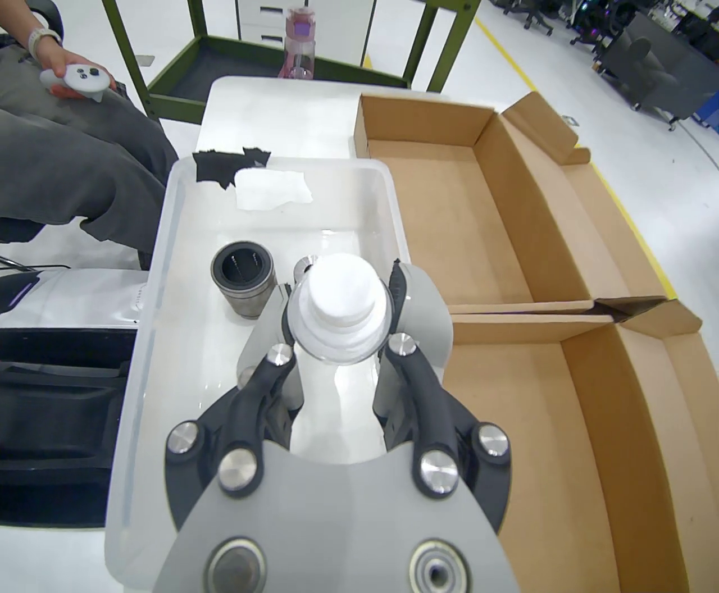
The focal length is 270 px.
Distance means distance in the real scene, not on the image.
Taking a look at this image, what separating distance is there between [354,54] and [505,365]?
200.0 cm

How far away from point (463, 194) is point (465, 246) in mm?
95

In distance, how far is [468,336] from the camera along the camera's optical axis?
272 mm

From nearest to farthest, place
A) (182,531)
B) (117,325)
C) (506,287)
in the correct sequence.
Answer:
(182,531), (506,287), (117,325)

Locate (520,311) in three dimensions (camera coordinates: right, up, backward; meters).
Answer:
(0.161, -0.025, -0.249)

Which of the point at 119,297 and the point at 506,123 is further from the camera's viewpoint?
the point at 119,297

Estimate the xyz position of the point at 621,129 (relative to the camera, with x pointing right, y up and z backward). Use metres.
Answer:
(2.243, 1.287, -1.992)

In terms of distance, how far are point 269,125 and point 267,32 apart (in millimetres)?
1687

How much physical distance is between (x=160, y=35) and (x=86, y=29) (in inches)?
20.53

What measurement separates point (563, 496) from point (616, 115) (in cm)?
329.7

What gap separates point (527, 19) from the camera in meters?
2.769

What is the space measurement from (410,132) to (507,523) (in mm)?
499

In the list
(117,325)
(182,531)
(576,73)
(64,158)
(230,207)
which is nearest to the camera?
(182,531)

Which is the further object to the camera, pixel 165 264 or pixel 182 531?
pixel 165 264

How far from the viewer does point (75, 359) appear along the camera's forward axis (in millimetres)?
535

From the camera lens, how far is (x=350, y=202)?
303 millimetres

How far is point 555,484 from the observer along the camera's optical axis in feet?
0.806

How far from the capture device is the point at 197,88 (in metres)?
0.711

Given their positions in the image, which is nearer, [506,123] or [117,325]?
[506,123]

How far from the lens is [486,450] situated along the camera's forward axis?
6.6 cm

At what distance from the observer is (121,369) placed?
0.557 meters

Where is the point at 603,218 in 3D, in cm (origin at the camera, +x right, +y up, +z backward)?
(43.7, 11.5, -43.5)

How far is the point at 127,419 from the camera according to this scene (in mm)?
148
